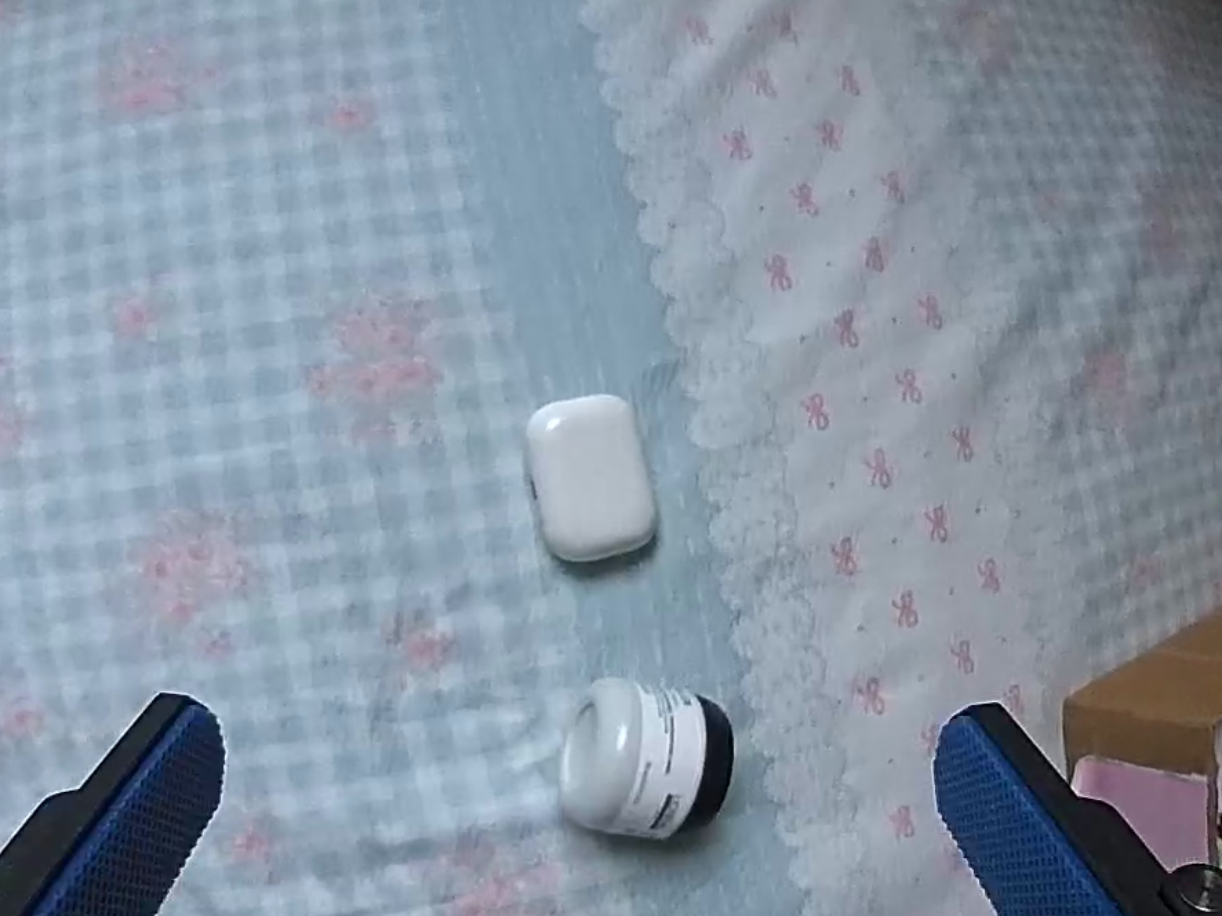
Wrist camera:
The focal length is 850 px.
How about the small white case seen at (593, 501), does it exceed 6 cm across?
No.
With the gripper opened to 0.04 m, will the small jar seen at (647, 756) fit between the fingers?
No.
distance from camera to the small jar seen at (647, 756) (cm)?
27 cm.
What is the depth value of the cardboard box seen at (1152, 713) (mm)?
298 mm.
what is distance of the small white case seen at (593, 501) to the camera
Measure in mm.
306 mm.
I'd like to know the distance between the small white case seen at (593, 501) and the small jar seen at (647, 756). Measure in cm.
9 cm.
